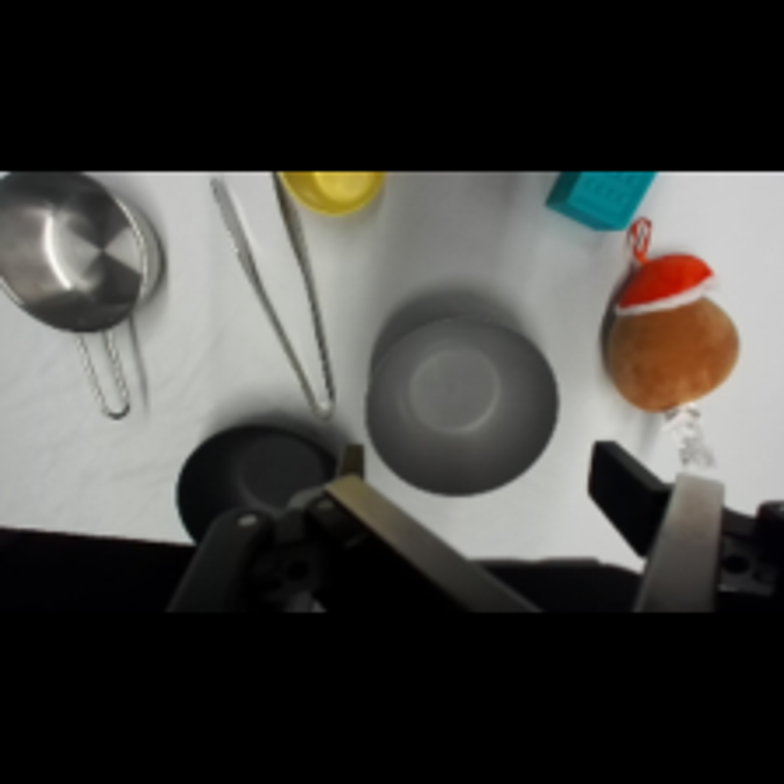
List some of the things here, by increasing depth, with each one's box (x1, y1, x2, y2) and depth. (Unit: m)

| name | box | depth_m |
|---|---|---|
| teal block | [550, 172, 658, 231] | 0.337 |
| brown plush toy | [606, 220, 738, 413] | 0.355 |
| stainless steel pan | [0, 172, 161, 420] | 0.388 |
| gray bowl | [368, 318, 560, 497] | 0.444 |
| black bowl | [178, 427, 336, 542] | 0.466 |

